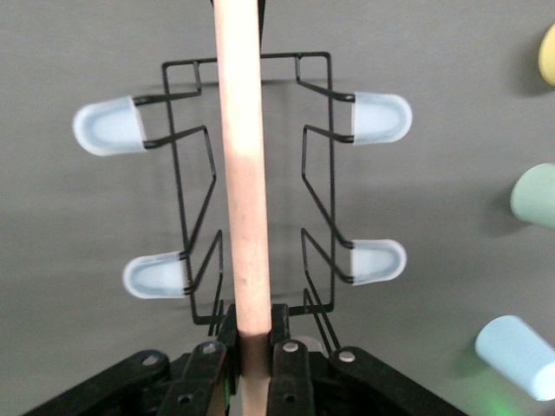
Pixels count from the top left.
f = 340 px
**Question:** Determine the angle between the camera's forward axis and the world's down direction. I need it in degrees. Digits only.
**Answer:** 19

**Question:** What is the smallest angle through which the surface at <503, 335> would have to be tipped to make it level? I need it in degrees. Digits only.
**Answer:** 81

